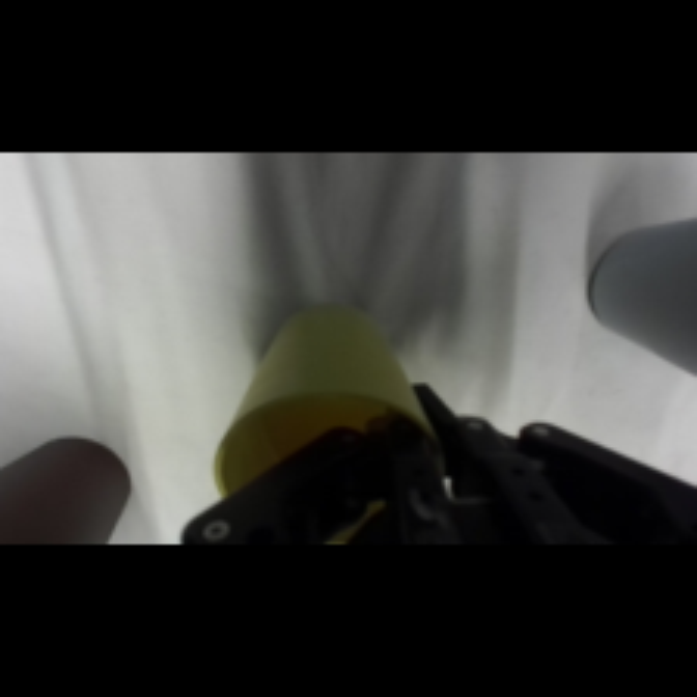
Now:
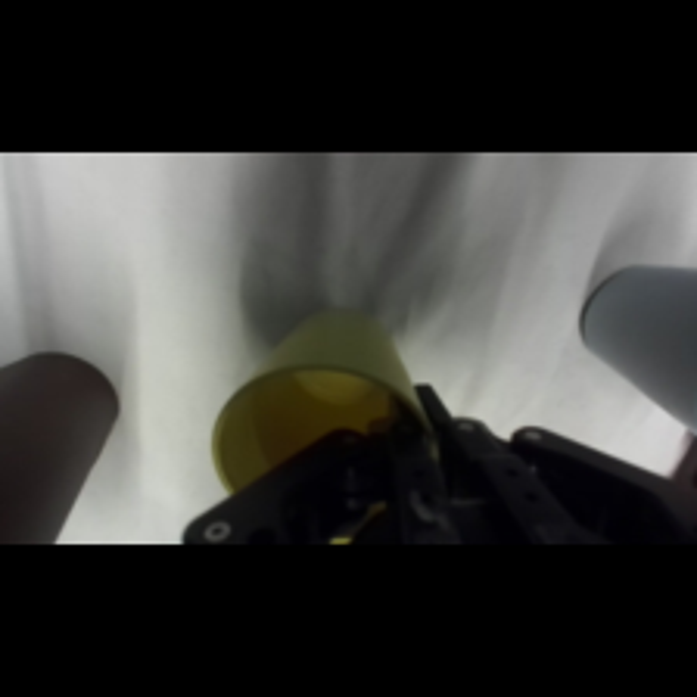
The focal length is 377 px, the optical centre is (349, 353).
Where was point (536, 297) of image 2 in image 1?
[532, 285]
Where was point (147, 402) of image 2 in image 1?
[158, 471]
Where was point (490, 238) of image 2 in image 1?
[463, 236]
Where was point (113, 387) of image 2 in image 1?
[122, 462]
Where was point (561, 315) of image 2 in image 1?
[565, 299]
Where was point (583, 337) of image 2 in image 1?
[595, 315]
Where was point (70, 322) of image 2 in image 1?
[71, 406]
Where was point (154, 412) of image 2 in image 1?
[165, 479]
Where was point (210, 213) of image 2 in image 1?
[178, 276]
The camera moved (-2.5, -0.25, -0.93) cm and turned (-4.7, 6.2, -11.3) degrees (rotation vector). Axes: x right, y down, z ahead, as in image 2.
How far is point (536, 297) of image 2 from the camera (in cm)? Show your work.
In image 1: (532, 285)
Lens distortion: small
Without the rotation = (532, 285) rotated by (4.7, -6.2, 11.3) degrees = (499, 289)
Shift in x = 499 − 536 = -37 px
Pixels from centre = 499 − 349 = 150 px
Depth = (focal length × move right − pixels from centre × move ahead) ÷ shift = (377 × (-2.5) − 150 × (-0.93)) ÷ (-37) = (-942.5 − (-139.5)) ÷ (-37) = -803 ÷ (-37) = 21.7 cm
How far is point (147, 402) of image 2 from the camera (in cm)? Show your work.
In image 1: (158, 471)
Lens distortion: small
Without the rotation = (158, 471) rotated by (4.7, -6.2, 11.3) degrees = (90, 399)
Shift in x = 90 − 147 = -57 px
Pixels from centre = 90 − 349 = -259 px
Depth = (focal length × move right − pixels from centre × move ahead) ÷ shift = (377 × (-2.5) − (-259) × (-0.93)) ÷ (-57) = (-942.5 − 240.87) ÷ (-57) = -1183.37 ÷ (-57) = 20.8 cm
